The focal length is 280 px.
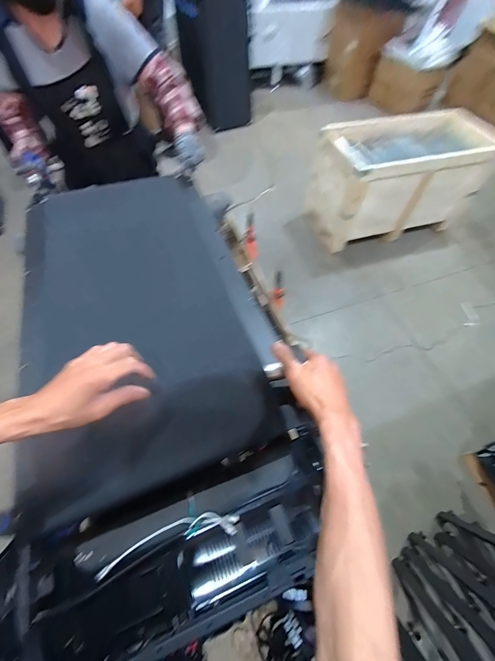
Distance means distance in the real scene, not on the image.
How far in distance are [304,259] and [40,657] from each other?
211.8 cm

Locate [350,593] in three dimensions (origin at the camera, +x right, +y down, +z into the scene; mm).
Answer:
(93, 235, 247)

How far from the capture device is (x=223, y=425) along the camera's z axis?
1.481 feet

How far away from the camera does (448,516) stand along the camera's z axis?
1.11 meters

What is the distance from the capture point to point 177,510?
1.508 ft

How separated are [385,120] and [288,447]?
2319 mm

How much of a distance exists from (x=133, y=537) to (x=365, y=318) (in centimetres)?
155.6

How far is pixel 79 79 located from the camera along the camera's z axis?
2.763 feet

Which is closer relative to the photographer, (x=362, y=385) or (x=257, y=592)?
(x=257, y=592)

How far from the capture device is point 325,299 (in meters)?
1.75

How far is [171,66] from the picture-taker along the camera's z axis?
0.89 m

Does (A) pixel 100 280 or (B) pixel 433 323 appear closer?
(A) pixel 100 280

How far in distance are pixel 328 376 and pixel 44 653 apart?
529mm

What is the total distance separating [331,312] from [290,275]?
616mm

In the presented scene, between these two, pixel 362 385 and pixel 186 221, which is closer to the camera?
pixel 186 221

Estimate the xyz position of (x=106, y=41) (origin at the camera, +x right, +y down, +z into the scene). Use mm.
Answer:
(-431, -881, 840)

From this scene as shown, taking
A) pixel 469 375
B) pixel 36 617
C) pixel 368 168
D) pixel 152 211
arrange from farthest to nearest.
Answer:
pixel 469 375, pixel 368 168, pixel 152 211, pixel 36 617

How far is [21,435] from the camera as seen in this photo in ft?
1.06

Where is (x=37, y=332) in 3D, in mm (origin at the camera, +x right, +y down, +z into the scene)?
(-685, 6, 898)

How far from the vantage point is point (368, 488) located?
310 mm

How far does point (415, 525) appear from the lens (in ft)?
3.85

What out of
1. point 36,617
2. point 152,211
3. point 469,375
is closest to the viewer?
point 36,617

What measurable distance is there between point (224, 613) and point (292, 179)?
93.56 inches
